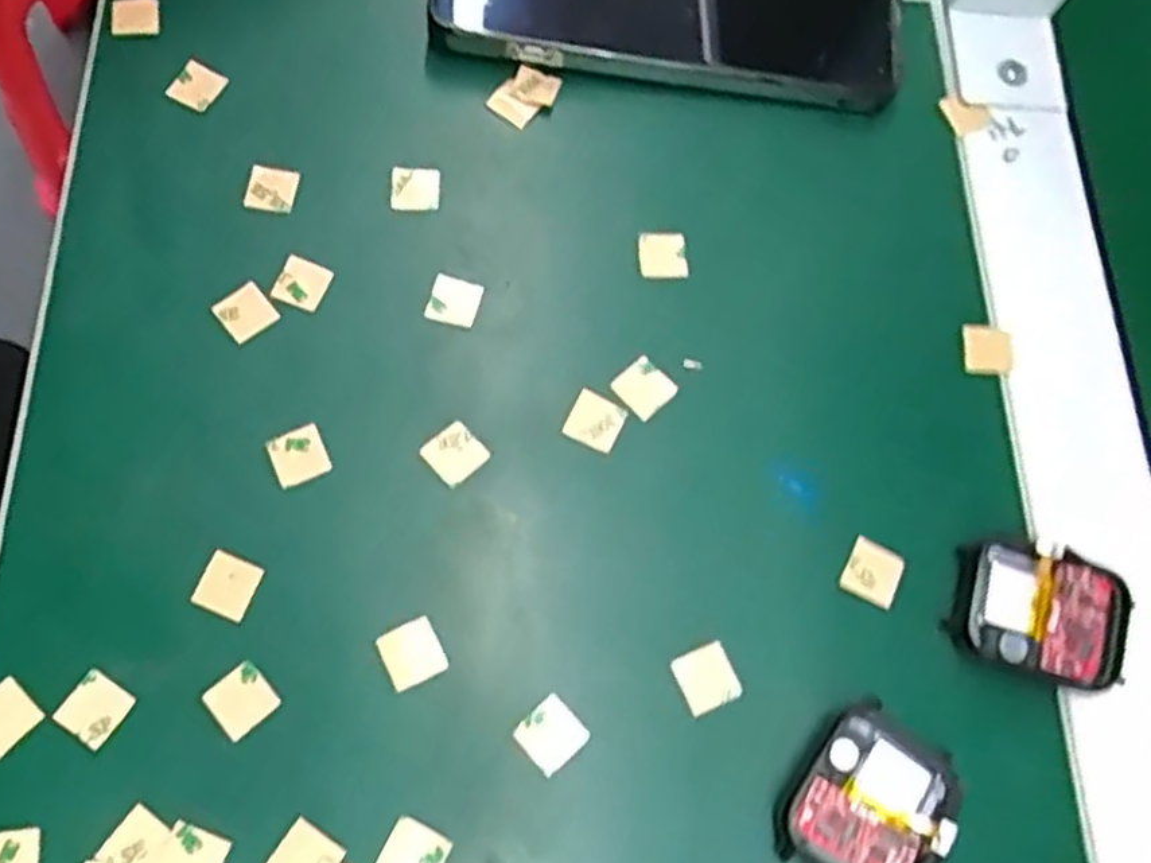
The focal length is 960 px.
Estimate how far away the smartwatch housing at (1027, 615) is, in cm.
27.0
